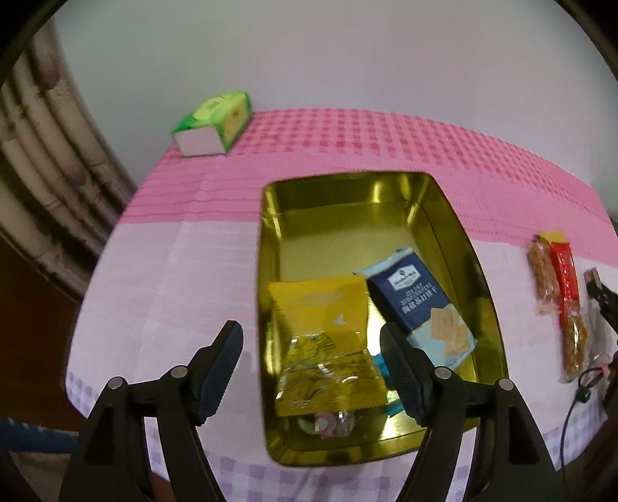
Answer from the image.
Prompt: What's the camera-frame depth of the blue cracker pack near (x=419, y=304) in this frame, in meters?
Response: About 0.180 m

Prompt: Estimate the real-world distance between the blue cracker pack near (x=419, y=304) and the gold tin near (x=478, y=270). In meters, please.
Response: About 0.059 m

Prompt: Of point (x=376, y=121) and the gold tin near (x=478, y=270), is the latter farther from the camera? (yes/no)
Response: No

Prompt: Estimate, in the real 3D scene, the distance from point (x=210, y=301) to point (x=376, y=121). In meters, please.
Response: About 0.392 m

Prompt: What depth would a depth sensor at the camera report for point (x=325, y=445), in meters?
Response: About 0.144 m

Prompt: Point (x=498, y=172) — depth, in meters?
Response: About 0.288 m

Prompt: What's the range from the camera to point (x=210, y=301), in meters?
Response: About 0.215 m

